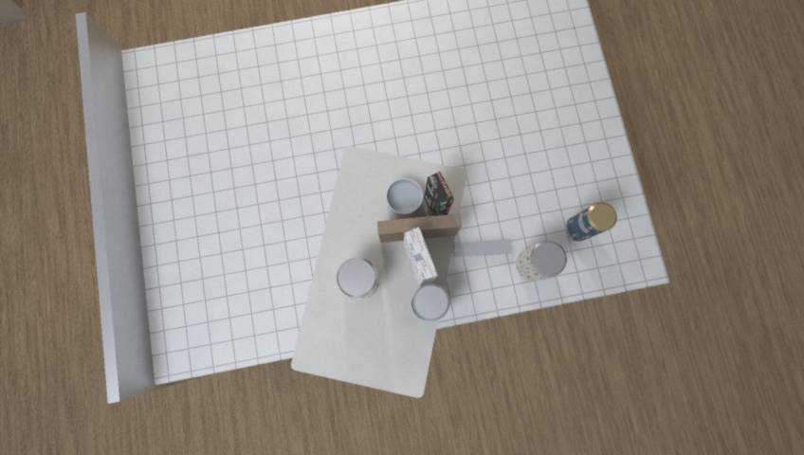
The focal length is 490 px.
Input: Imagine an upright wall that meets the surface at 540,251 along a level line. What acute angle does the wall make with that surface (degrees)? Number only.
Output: 89
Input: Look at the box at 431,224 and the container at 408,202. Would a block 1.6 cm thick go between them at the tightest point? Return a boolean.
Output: true
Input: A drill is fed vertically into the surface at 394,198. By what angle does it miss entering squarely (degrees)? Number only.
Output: 0
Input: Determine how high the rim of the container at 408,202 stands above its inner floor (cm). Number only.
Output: 2.8
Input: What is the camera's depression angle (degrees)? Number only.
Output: 80
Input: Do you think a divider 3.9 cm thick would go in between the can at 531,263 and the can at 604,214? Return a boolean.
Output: true
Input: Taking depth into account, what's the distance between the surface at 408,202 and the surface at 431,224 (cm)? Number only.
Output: 13.1
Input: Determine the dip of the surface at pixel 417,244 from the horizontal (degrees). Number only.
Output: 0
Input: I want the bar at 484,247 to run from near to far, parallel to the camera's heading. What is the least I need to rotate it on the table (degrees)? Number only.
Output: 87
